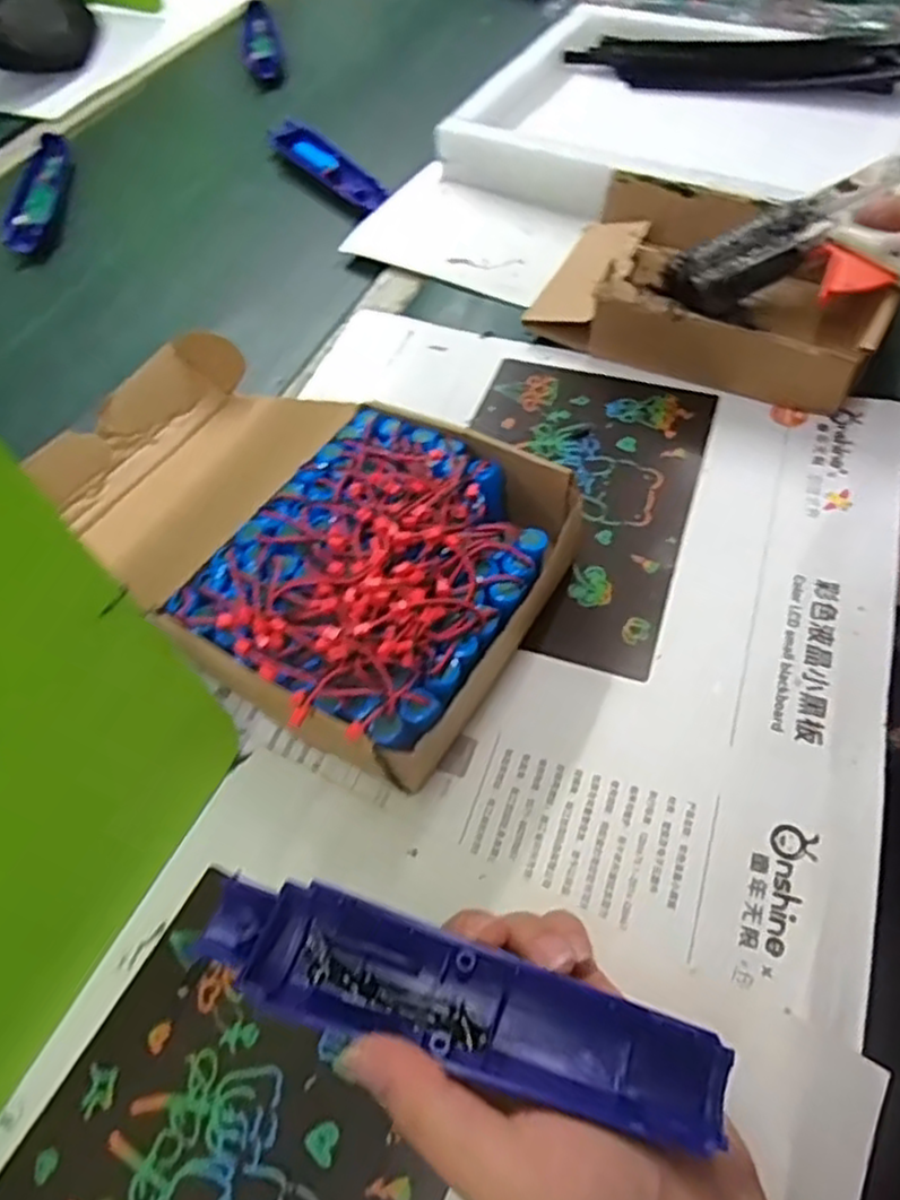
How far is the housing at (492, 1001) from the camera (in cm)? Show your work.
Endpoints: (210, 916), (722, 1106)
Real size ≈ 17.3 cm
Apparent size = √((722 − 210)² + (1106 − 916)²) = 546 px
Focal length ≈ 810 px
Depth = focal length × real size / apparent size = 810 × 17.3 / 546 = 25.7 cm
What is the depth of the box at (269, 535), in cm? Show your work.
Endpoints: (112, 392), (514, 657)
Real size ≈ 25.7 cm
Apparent size = √((514 − 112)² + (657 − 392)²) = 481 px
Depth = focal length × real size / apparent size = 810 × 25.7 / 481 = 43.3 cm
